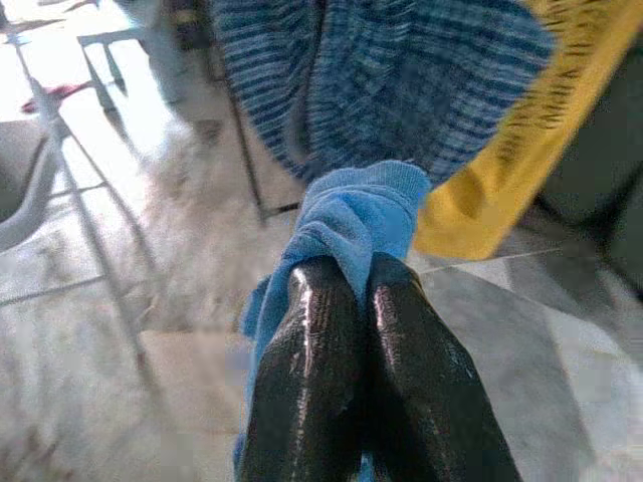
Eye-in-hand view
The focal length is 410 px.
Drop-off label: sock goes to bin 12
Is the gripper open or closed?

The gripper is closed, with its fingers pinching a piece of fabric.

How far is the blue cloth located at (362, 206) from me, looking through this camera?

roughly 10.0 centimeters

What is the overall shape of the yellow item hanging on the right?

A long, slanted strip

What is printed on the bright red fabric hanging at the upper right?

The fabric hanging at the upper right is yellow, not red, and it has dark lettering on it.

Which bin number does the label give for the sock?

The label gives bin 12 for the sock.

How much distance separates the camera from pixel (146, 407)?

roughly 77.3 centimeters

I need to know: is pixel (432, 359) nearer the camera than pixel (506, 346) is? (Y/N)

Y

